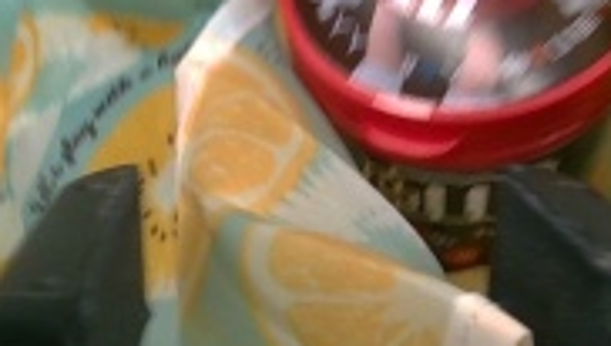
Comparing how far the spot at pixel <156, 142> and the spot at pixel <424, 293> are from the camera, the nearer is the spot at pixel <424, 293>.
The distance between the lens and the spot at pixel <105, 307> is 7.6 centimetres.
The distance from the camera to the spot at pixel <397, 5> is 12.3 centimetres.
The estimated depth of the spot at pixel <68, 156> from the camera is 17.9 centimetres.
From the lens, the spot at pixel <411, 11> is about 12.2 centimetres away.
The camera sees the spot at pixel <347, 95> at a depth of 12.0 centimetres.
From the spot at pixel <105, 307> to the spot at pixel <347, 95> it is 5.8 centimetres.
